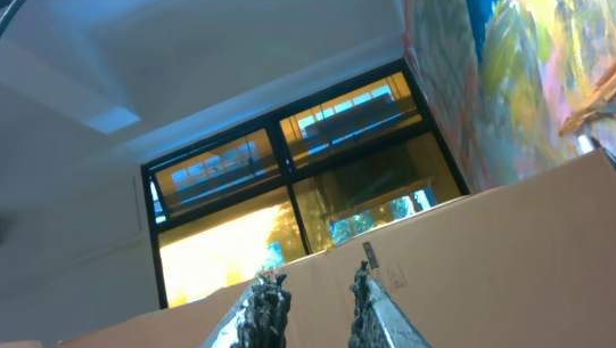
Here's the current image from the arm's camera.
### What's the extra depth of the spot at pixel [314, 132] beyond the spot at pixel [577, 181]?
2.36 metres.

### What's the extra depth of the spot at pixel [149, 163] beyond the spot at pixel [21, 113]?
0.65 metres.

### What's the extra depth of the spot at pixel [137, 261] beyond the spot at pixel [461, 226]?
2.31 metres.

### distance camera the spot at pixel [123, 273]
3.18 metres.

